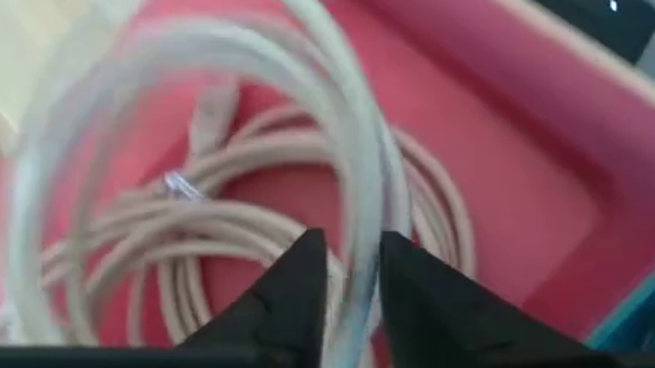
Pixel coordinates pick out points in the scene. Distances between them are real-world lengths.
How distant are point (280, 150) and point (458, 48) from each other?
0.087 meters

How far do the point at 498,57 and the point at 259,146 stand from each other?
10.5 cm

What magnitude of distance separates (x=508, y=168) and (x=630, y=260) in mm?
65

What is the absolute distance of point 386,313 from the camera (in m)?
0.097

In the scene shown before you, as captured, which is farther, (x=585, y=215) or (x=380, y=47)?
(x=380, y=47)

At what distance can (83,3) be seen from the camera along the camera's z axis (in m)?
0.285

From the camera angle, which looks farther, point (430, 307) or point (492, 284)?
point (492, 284)

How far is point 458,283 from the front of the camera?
0.263 feet

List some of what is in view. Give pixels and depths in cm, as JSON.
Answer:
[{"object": "bin", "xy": [286, 191], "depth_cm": 22.9}]

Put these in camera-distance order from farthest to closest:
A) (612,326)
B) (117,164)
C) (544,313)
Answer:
(117,164)
(544,313)
(612,326)

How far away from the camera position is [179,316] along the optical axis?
0.728ft

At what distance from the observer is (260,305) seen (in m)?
0.070

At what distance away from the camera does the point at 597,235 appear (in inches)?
7.50

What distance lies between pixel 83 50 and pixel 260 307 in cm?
26.4

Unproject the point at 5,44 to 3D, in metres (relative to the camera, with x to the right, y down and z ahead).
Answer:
(-0.202, -0.088, 0.294)

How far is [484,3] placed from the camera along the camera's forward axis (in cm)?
16.3

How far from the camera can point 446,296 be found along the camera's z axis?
0.075 m

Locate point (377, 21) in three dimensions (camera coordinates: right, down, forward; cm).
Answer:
(2.4, -7.8, 23.3)
